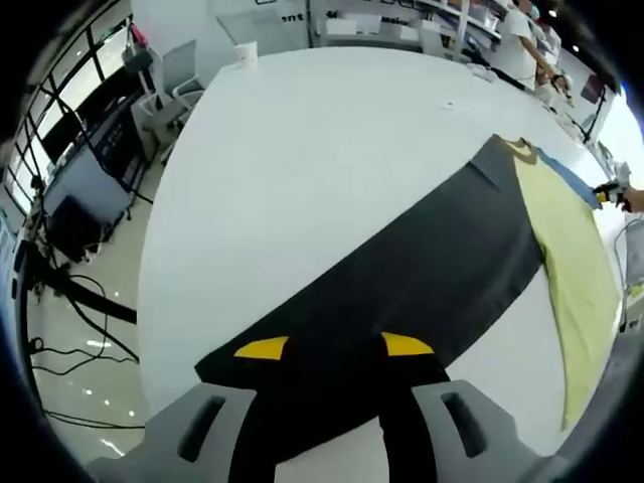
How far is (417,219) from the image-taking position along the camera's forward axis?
16.9 centimetres

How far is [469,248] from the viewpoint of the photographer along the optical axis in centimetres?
15.5

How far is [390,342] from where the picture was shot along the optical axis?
0.10 meters

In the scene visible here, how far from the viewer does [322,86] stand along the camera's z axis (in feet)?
1.03

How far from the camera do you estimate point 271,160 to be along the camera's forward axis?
21.0 centimetres

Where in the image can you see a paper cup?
(246, 53)

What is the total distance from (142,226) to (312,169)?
5.410 ft

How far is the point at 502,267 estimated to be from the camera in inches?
5.67

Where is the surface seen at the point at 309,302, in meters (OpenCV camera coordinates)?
(-0.011, 0.040, 0.138)

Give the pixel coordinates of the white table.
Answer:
[302,151]

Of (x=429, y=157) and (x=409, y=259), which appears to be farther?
(x=429, y=157)

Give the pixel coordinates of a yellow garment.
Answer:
(574,272)

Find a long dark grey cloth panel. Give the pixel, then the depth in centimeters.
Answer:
(423,272), 14.7 centimeters

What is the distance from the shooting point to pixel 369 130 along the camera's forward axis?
234 millimetres

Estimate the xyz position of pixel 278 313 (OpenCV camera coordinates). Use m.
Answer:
(-0.032, 0.048, 0.135)

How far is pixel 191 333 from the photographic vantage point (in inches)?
5.02

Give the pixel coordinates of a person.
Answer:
(523,40)

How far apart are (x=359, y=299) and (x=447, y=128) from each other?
0.28 m

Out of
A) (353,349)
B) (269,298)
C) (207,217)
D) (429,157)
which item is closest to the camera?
(353,349)

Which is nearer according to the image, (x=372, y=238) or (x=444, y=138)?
(x=372, y=238)

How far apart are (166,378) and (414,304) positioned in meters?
0.20

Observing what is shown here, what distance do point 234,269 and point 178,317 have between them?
6.5 cm
